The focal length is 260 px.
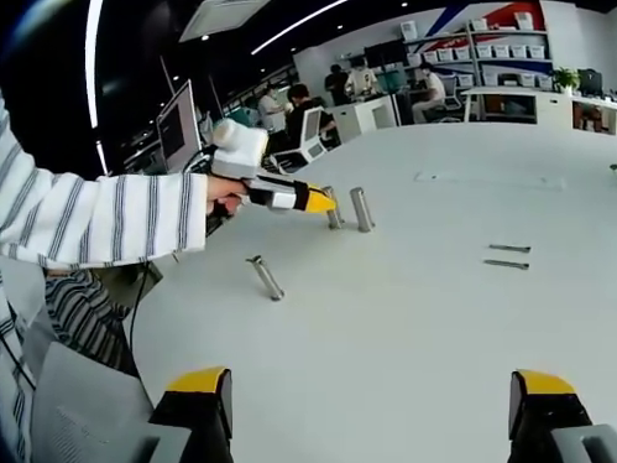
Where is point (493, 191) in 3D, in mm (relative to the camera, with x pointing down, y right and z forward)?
(-76, 301, 353)

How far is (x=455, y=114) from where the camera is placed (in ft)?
11.863

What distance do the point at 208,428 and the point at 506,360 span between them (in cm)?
20.7

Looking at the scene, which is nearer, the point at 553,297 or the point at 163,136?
the point at 553,297

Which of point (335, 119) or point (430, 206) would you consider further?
point (335, 119)

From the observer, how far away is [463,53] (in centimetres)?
332.2

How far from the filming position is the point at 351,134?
3471 mm

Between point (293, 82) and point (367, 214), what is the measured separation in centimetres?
642.9

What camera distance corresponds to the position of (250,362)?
0.825 feet

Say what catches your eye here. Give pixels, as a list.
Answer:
- striped sleeve [82,216]

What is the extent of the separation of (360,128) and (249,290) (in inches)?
133.82

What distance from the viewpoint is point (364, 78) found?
402.9 centimetres

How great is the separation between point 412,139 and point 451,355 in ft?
2.492

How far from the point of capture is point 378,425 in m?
0.149

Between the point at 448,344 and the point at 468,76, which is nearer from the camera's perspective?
the point at 448,344

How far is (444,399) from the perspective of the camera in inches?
5.68

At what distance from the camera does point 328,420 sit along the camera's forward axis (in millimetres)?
168

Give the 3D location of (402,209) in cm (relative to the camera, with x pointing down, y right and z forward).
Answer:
(-3.7, 14.9, 40.2)
